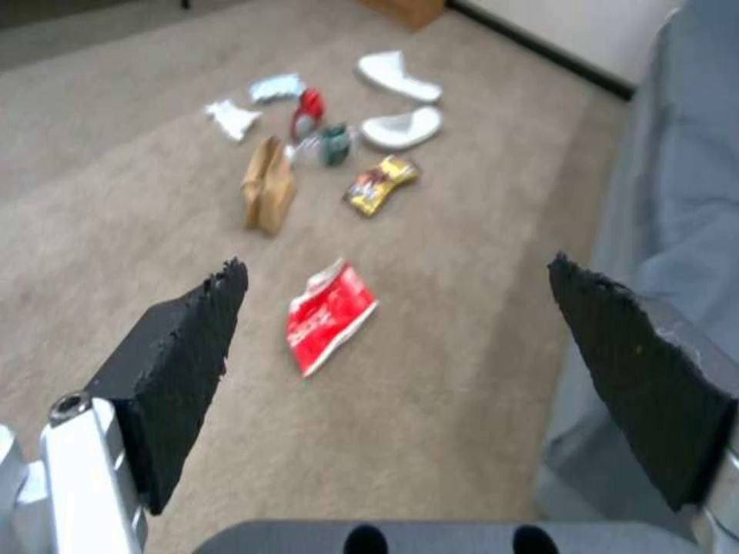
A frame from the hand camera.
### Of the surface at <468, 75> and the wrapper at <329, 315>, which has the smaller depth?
wrapper at <329, 315>

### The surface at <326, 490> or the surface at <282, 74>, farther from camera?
surface at <282, 74>

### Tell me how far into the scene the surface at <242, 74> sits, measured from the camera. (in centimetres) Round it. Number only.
101

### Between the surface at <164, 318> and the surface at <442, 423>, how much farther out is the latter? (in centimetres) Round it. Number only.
47

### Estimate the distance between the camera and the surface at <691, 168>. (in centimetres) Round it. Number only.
43

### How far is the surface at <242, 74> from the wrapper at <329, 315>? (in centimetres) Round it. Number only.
69

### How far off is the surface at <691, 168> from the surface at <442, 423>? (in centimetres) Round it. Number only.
39

